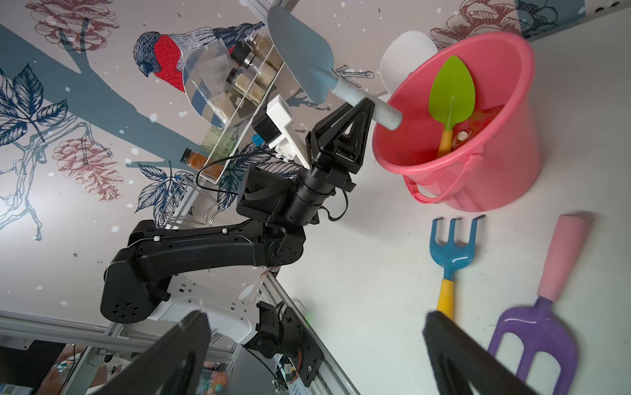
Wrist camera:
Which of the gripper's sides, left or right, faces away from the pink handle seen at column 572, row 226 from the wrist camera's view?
Left.

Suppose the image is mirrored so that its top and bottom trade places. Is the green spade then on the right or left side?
Right.

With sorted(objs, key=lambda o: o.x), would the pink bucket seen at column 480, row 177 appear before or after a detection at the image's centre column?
After.

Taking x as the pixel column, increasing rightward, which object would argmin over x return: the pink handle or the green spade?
The green spade.

